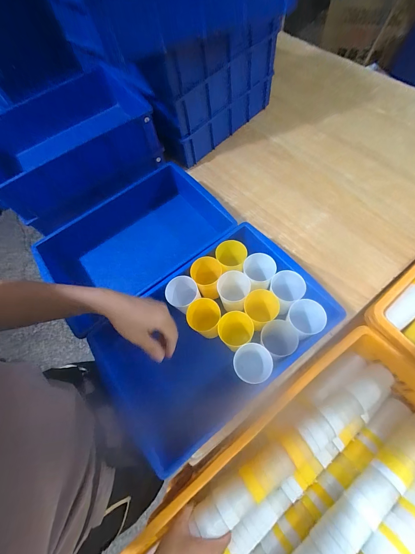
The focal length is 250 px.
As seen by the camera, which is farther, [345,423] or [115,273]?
[115,273]

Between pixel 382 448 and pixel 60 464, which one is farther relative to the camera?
pixel 382 448

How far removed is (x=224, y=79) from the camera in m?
0.697

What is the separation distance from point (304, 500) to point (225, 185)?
777mm

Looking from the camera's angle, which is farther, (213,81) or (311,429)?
(213,81)

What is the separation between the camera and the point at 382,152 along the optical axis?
2.606 ft

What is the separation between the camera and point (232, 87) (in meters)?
0.744

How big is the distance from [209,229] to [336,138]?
1.904 ft

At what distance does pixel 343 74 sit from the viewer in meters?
1.071

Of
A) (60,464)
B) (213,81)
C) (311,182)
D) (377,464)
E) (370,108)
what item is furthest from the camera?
(370,108)

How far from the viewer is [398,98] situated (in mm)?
940

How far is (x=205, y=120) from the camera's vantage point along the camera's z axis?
0.732 meters

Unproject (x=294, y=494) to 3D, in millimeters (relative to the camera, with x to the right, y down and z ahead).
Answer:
(179, 451, 507)

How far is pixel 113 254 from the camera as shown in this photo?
0.650 meters

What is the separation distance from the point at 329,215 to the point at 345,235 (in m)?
0.071

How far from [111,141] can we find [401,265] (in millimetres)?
777

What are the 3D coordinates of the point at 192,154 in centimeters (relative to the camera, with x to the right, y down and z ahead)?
(-4.5, -36.8, 73.5)

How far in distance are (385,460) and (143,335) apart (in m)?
0.551

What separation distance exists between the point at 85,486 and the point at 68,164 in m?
0.647

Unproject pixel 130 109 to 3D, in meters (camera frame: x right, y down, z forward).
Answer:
(-0.247, -0.533, 0.782)

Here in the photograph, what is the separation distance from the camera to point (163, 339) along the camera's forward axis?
380 millimetres

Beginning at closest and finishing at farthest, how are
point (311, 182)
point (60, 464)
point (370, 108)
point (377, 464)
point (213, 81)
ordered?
point (60, 464) < point (377, 464) < point (213, 81) < point (311, 182) < point (370, 108)

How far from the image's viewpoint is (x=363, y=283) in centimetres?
57.2
